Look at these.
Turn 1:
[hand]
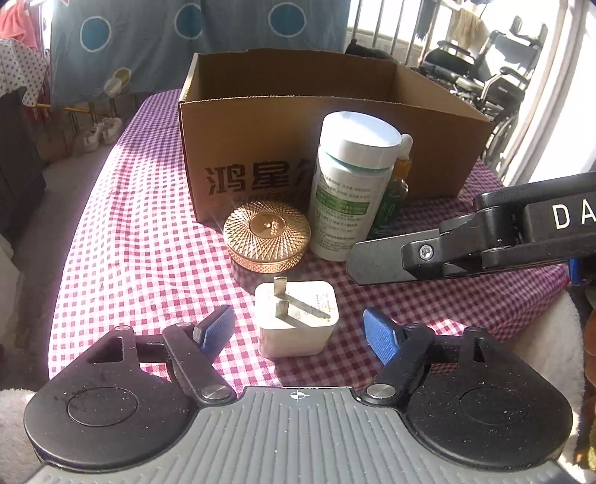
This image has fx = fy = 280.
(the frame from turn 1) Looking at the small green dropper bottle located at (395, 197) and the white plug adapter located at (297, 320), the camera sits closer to the white plug adapter.
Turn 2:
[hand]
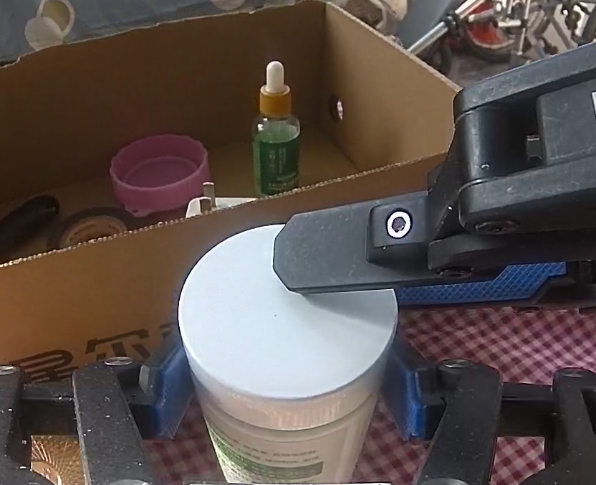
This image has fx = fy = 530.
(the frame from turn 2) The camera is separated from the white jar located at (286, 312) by 0.114 metres.
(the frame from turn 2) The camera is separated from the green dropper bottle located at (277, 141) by 0.333 metres.
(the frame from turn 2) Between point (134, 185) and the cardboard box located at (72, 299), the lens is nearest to the cardboard box located at (72, 299).
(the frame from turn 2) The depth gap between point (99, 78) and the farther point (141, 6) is 1.062 metres.
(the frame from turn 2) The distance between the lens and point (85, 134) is 0.358 metres.
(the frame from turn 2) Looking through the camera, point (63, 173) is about 0.366 metres away.
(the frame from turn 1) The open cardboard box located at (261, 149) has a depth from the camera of 0.190 metres.
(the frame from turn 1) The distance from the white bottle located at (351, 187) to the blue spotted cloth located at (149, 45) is 1.517 metres.
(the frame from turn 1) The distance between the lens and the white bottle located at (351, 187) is 0.160 metres.
